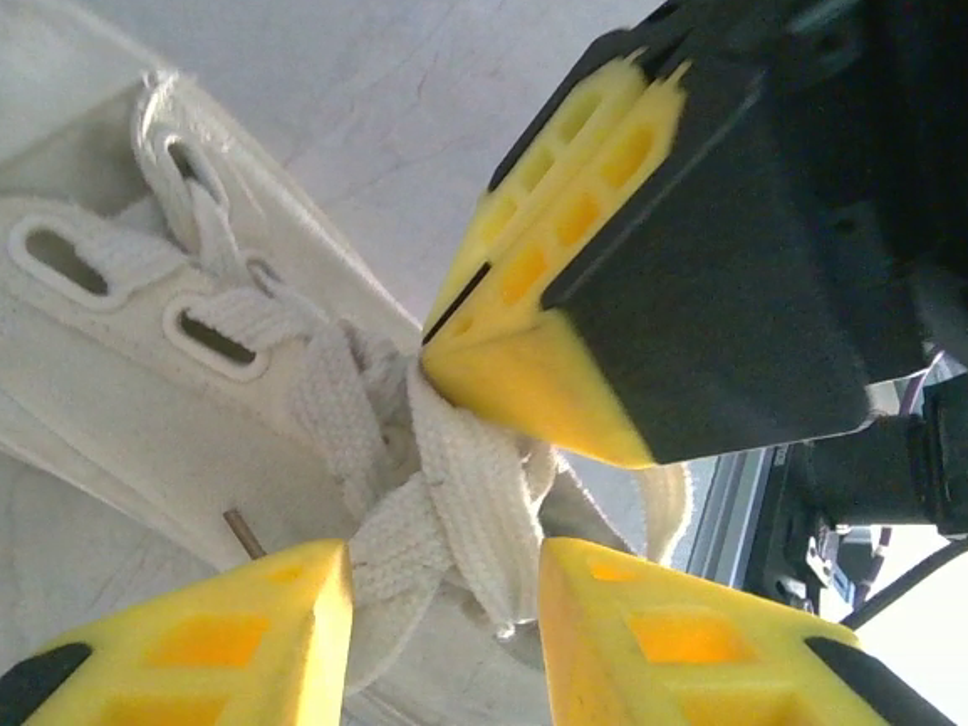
Measured left/right from the fingertips, the shoe at 145,319 sits 2.4 inches left.
To line the gripper up with the shoe at 145,319 in its own frame, it must move 0.6 inches up.
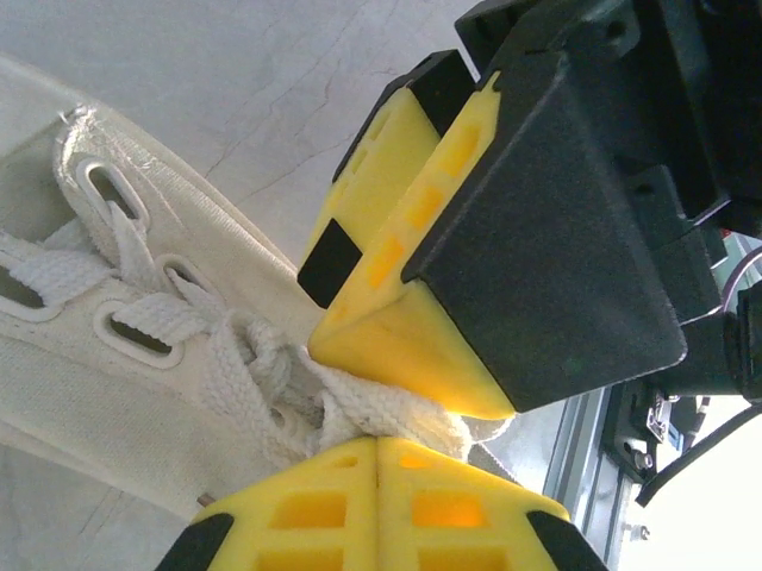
Measured left/right from the fingertips, the shoe at 149,365 sits 2.3 inches left.
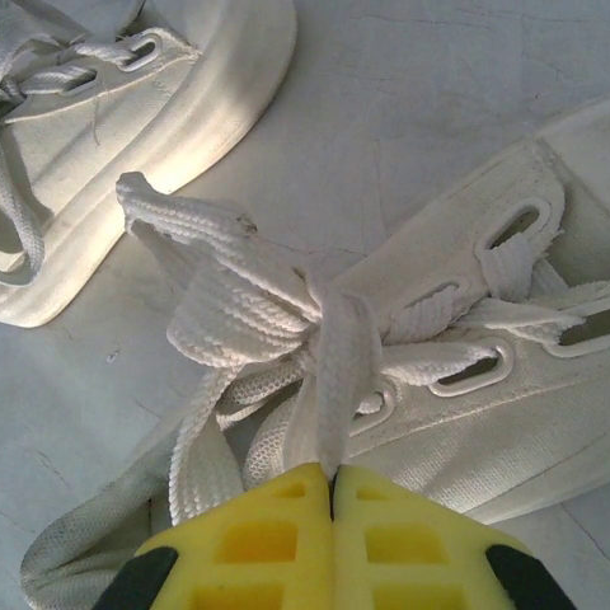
Measured left/right from the fingertips, the cream canvas sneaker at 59,108 sits 4.9 inches left.
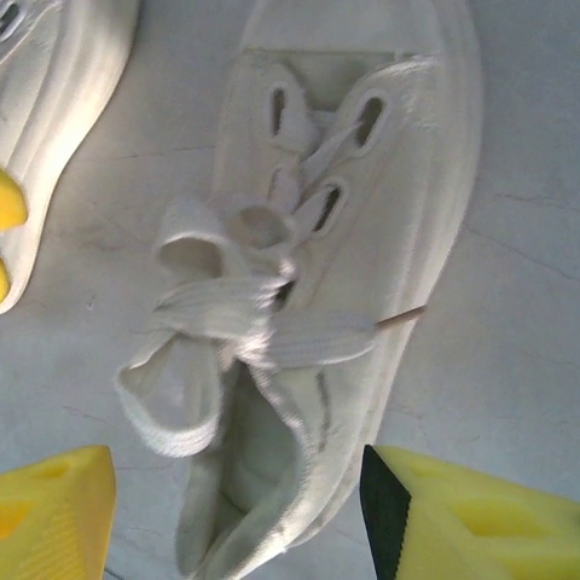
Measured left/right from the fingertips, the shoe at 22,73 sits 4.1 inches left.
